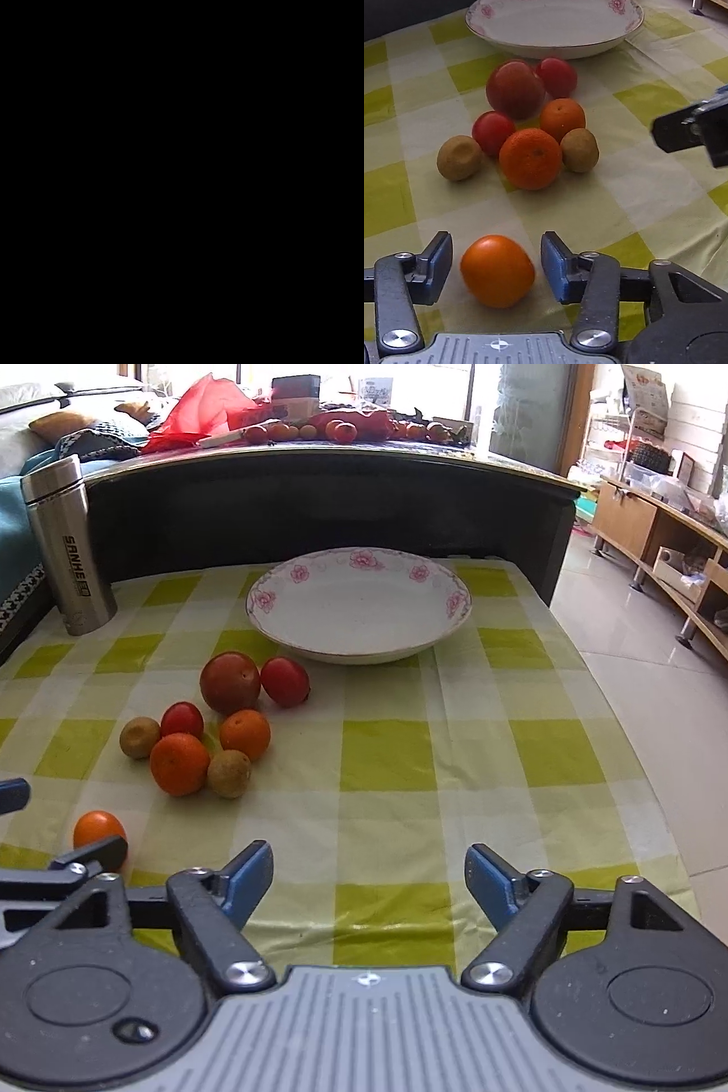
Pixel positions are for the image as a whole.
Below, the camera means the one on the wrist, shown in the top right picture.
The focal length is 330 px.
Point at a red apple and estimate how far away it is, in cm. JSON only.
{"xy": [515, 90], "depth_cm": 22.8}
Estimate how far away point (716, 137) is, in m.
0.09
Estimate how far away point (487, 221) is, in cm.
18.8
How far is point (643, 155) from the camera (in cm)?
20.8
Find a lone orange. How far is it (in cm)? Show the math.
Location: (498, 271)
Endpoints: (471, 294), (523, 248)
Size in the image = sqrt((523 - 471)**2 + (294 - 248)**2) = 69 px
True size ~ 3.2 cm
Distance from the camera = focal length * true size / size in the image = 330 * 3.2 / 69 = 15.3 cm
